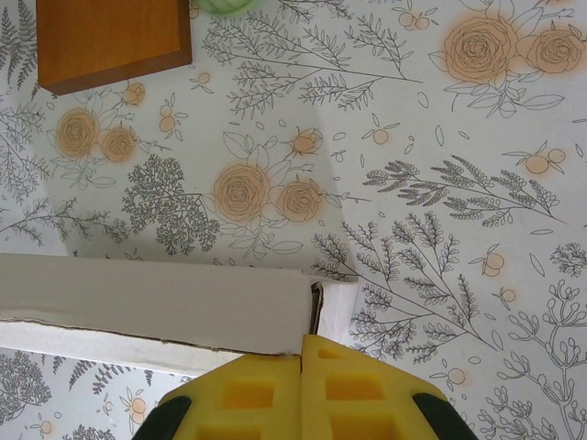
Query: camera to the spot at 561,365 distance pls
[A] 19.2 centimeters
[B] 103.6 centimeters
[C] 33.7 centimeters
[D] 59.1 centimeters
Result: A
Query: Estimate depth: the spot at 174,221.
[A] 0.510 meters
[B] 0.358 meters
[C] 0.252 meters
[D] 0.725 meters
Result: C
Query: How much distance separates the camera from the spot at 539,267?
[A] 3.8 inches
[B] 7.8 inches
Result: B
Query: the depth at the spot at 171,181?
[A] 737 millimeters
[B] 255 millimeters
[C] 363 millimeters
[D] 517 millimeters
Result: B
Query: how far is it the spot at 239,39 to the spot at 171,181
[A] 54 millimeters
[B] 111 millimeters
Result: B
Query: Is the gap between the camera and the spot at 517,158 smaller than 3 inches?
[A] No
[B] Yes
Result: A
